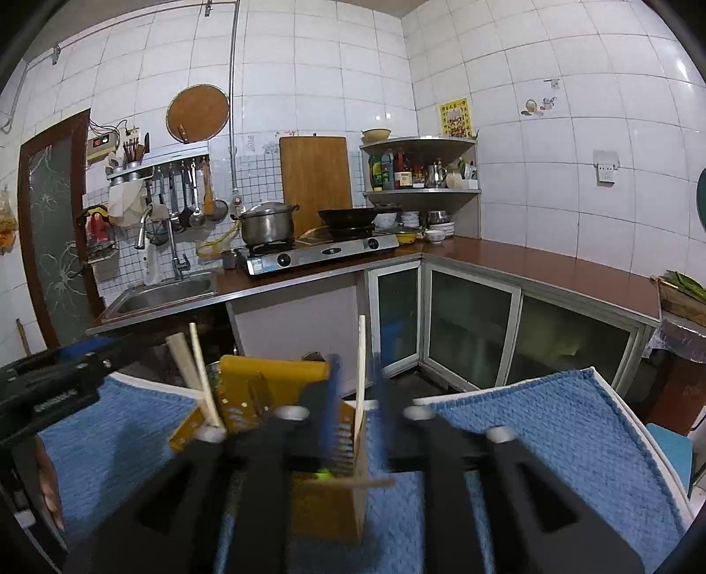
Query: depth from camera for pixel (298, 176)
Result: 1446mm or so.
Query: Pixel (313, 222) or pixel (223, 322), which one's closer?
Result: Going with pixel (223, 322).
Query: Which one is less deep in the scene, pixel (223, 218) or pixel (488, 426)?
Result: Looks like pixel (488, 426).
